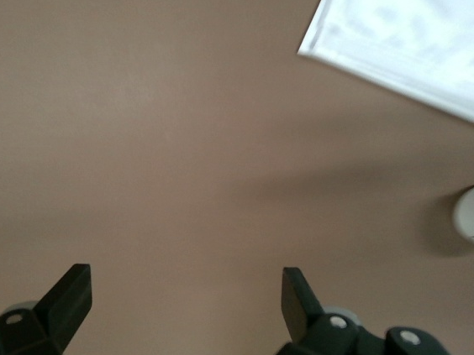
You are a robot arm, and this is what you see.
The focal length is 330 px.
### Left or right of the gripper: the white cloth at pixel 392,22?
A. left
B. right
B. right

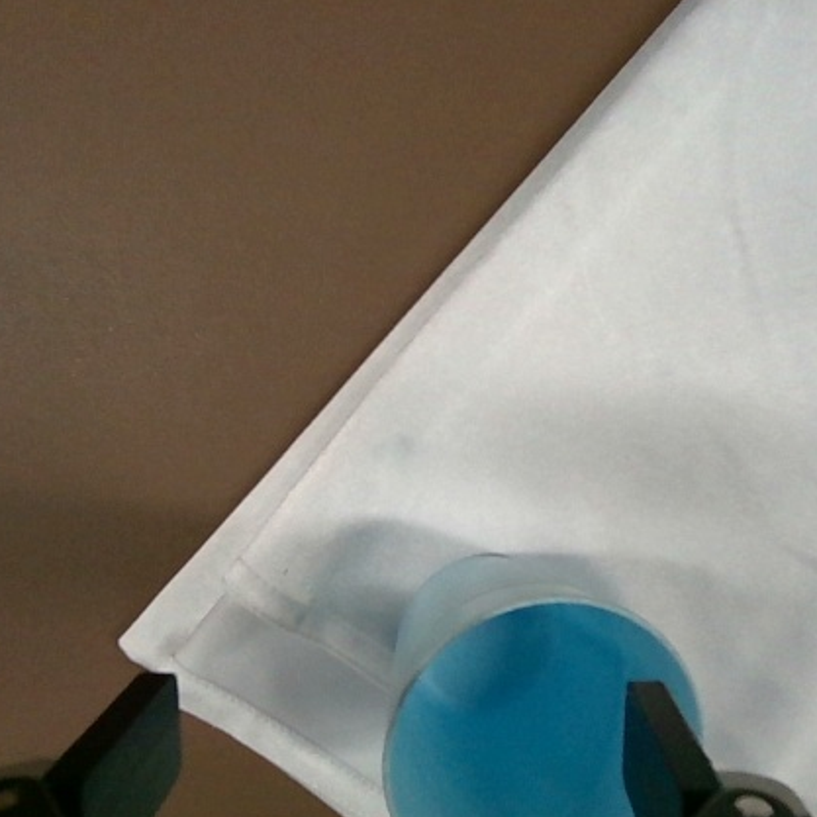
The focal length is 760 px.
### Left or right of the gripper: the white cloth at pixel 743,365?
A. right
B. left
A. right

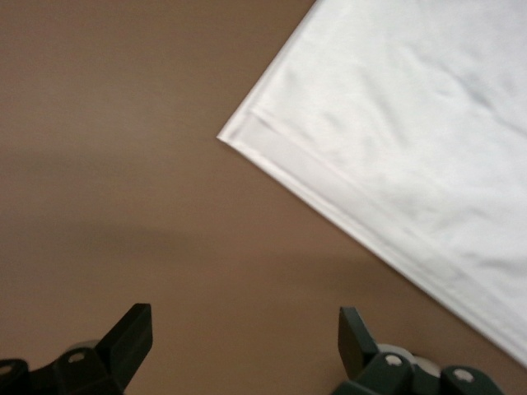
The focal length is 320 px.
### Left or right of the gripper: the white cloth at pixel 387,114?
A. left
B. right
B. right

